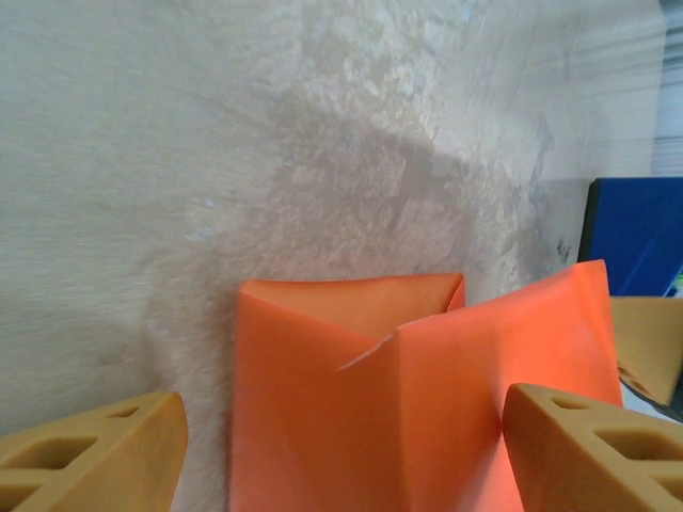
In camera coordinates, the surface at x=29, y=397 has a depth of 3.2in.
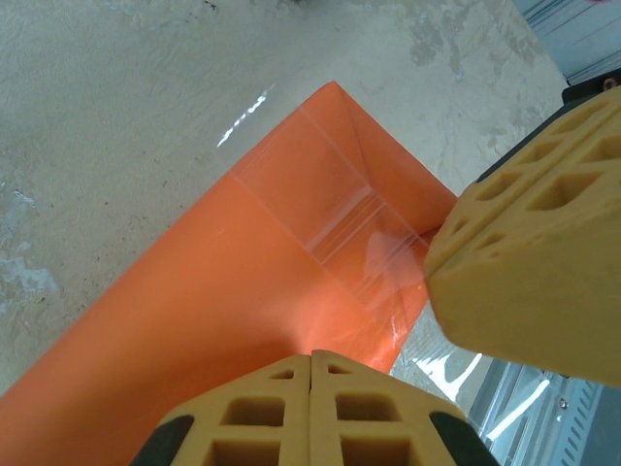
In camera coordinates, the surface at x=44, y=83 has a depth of 8.4in.
